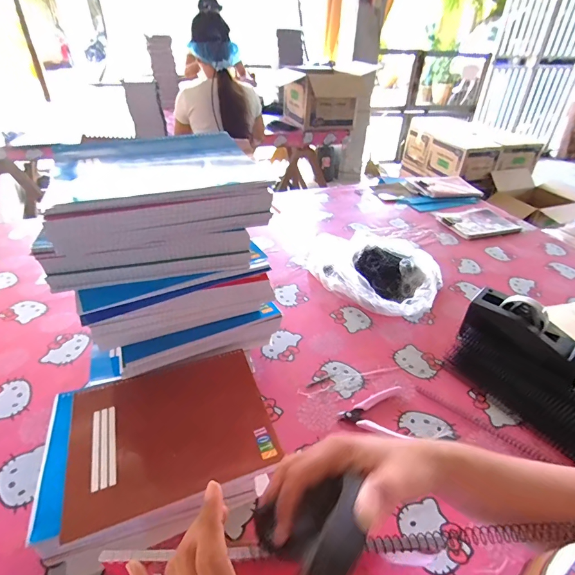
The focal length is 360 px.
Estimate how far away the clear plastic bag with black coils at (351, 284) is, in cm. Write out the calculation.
Opposite edges: (314, 239), (436, 295)
True span across the line of sight ≈ 33.6 cm
Apparent span = √((436 − 314)² + (295 − 239)²) = 134 px
Distance = focal length × true span / apparent span = 360 × 33.6 / 134 = 90.3 cm
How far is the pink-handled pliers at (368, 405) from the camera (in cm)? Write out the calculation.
Opposite edges: (338, 414), (408, 436)
True span across the line of sight ≈ 12.0 cm
Apparent span = √((408 − 338)² + (436 − 414)²) = 73 px
Distance = focal length × true span / apparent span = 360 × 12.0 / 73 = 59.2 cm
